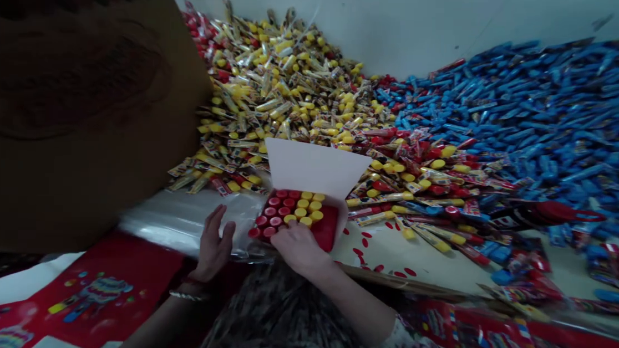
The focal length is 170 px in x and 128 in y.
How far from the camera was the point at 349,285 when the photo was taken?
24.0 cm

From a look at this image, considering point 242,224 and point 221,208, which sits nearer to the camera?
point 221,208

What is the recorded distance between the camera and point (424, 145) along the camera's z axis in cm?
55.9

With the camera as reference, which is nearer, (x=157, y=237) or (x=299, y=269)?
(x=299, y=269)

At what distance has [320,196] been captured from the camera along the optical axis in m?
0.413

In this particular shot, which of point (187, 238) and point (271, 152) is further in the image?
point (187, 238)

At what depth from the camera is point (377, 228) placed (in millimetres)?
471

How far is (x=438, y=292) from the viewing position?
14.08 inches

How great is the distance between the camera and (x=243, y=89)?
681mm

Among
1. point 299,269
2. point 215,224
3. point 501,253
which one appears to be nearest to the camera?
point 299,269

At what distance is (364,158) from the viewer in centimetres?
26.4

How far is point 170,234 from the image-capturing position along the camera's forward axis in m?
0.417

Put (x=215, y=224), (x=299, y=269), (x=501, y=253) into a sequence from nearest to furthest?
(x=299, y=269) < (x=215, y=224) < (x=501, y=253)

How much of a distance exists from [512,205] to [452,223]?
193 mm

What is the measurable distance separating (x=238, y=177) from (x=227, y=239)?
27.8 cm

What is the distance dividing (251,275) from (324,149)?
1.578ft

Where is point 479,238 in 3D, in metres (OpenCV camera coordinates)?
(0.446, 0.224, 0.435)

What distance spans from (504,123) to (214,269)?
117.5 cm

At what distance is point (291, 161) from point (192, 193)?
36.0 cm

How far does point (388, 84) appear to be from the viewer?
97.0 centimetres

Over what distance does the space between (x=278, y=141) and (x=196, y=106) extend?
1.527 ft

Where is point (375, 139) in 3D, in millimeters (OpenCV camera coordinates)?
(210, -145, 554)

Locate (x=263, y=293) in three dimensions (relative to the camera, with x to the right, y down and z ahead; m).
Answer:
(-0.107, 0.369, 0.386)
